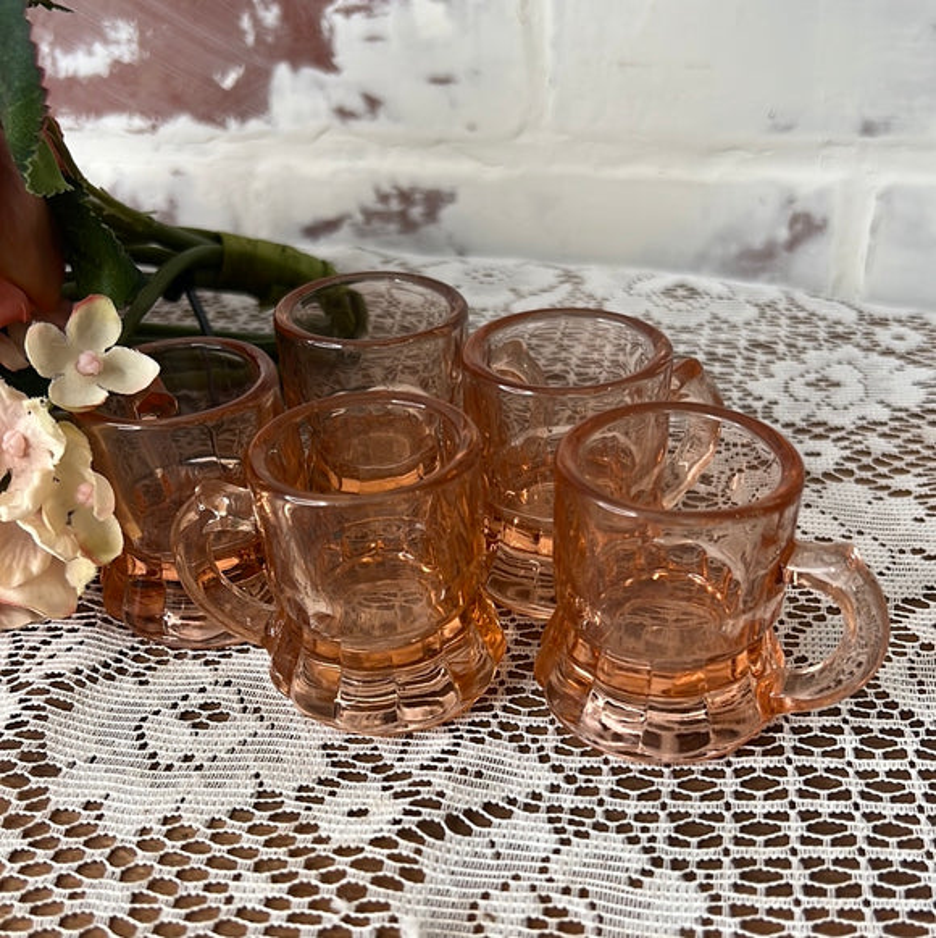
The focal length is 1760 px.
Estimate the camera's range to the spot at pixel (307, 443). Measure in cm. ~31.5 cm
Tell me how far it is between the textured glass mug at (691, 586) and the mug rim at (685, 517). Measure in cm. ~3.1 cm
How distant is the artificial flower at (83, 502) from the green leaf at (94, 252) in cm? ~5.3 cm
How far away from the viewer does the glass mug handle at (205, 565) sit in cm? ~31.1 cm
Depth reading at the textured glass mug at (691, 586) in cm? ~30.5 cm
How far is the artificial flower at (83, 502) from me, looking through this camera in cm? ~29.6 cm
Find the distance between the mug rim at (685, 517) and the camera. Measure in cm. ~27.6 cm
